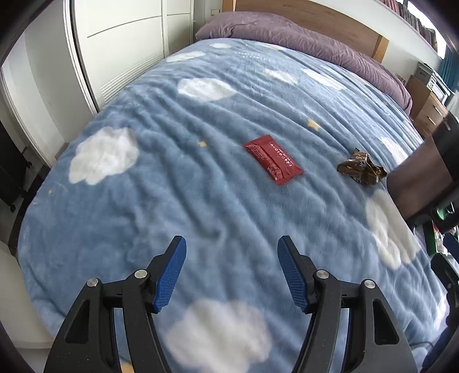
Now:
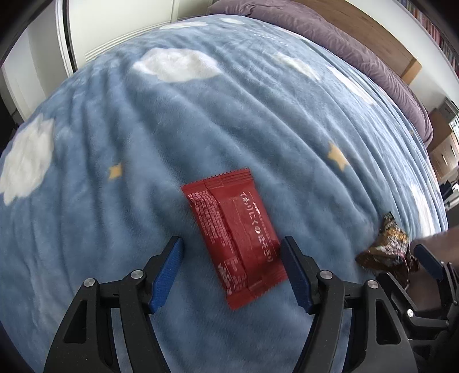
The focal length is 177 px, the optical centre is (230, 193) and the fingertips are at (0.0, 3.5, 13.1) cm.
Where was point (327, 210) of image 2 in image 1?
[312, 148]
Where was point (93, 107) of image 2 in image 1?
[165, 117]
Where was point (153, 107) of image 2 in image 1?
[210, 114]
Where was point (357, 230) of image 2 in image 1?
[333, 156]
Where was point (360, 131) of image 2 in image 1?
[329, 109]
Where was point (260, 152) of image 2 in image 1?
[272, 128]
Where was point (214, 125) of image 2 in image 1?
[246, 119]
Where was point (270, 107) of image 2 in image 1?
[270, 107]
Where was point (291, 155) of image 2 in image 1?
[287, 127]
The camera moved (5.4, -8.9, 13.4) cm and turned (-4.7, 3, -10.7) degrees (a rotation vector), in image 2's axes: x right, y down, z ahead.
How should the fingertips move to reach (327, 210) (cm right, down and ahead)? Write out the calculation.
Match in image 1: (312, 148)
Lens distortion: too large to triangulate
Depth ≈ 13.8 cm
Right of the camera ≈ 8.5 cm
Down from the camera ≈ 1.5 cm
From the fingertips = (right, down, depth) - fingertips = (8.5, 1.5, 13.8) - (0.0, 3.5, 13.1) = (8.5, -2.0, 0.7) cm
Would closing now pinch that exact spot? no
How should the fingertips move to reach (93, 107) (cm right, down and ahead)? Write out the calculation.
Match in image 1: (165, 117)
Lens distortion: too large to triangulate
Depth ≈ 14.3 cm
Right of the camera ≈ -16.1 cm
Down from the camera ≈ -10.2 cm
From the fingertips = (right, down, depth) - fingertips = (-16.1, -10.2, 14.3) - (0.0, 3.5, 13.1) = (-16.1, -13.7, 1.2) cm
Would closing now pinch that exact spot? no
